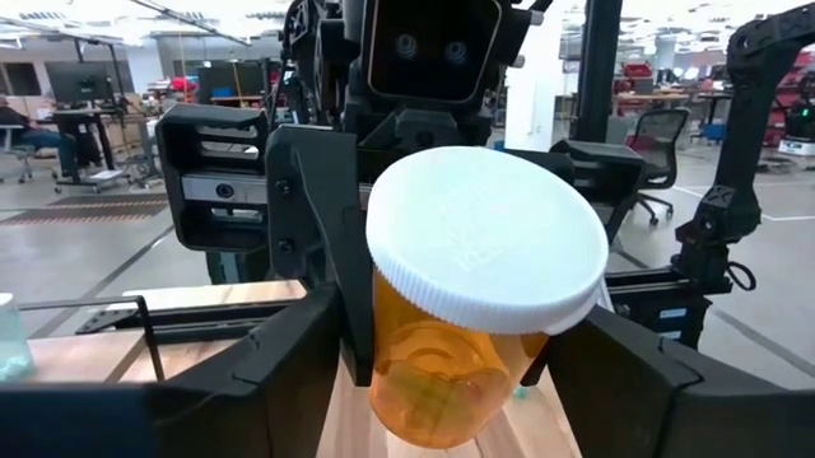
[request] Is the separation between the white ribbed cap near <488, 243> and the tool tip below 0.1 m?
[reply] Yes.
